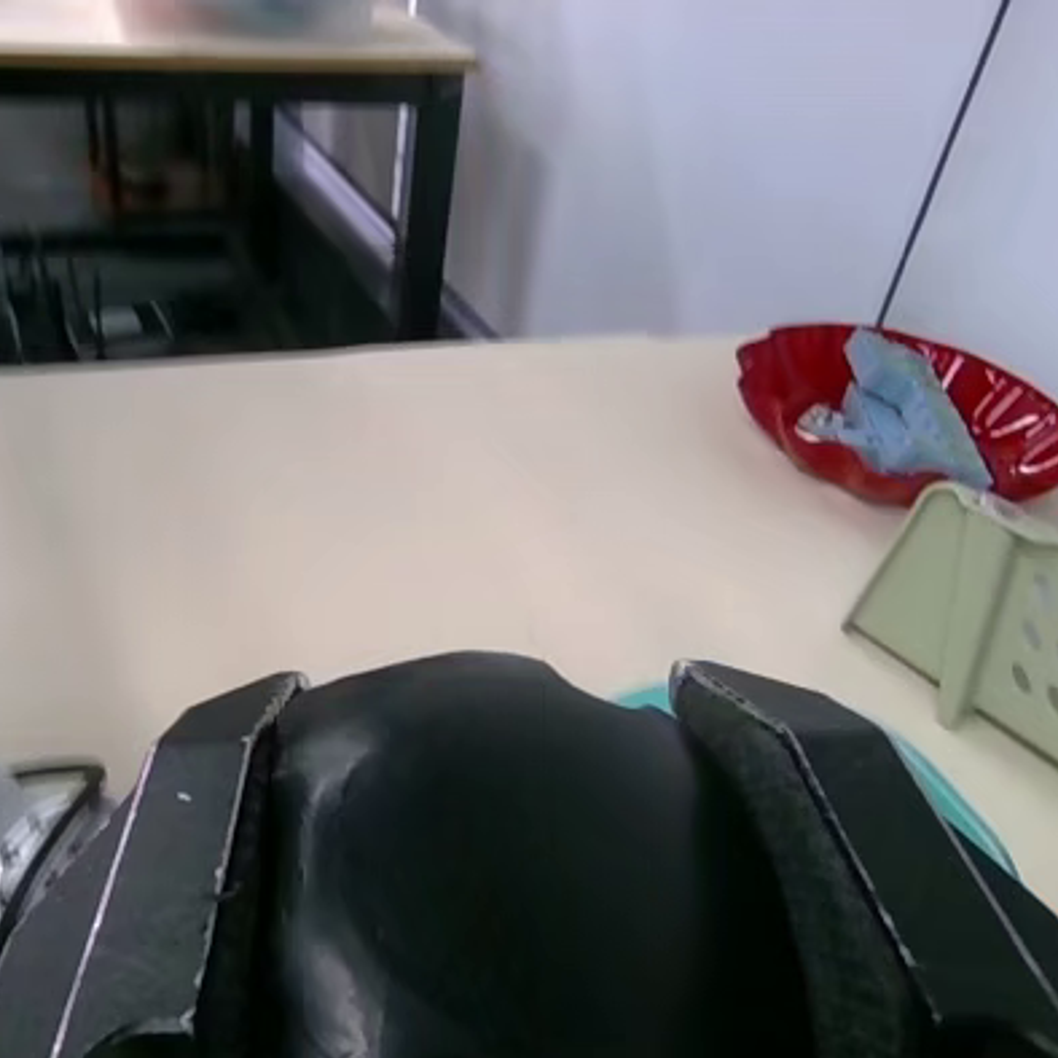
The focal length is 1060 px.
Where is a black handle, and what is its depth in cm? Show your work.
Pixel: (498, 941)
Endpoints: (258, 958), (802, 986)
Size in pixels = √((802 - 258)² + (986 - 958)²) = 545 px
Real size ≈ 3.7 cm
Distance from the camera = focal length × real size / size in pixels = 1060 × 3.7 / 545 = 7.2 cm
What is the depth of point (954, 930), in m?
0.06
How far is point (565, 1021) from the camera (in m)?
0.07
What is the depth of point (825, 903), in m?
0.07
